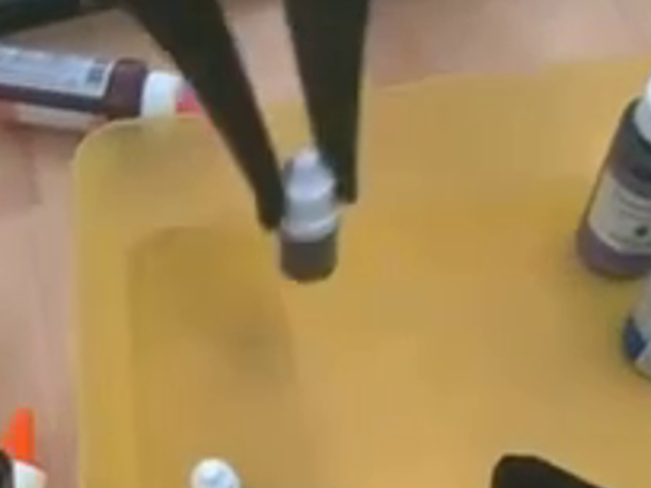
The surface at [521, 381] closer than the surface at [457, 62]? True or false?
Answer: true
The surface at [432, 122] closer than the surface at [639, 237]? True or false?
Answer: false
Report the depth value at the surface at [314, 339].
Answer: 427 mm
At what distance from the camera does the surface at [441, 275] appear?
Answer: 441 mm
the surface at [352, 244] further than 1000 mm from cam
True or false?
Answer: false
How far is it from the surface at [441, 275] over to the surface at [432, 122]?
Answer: 73 mm
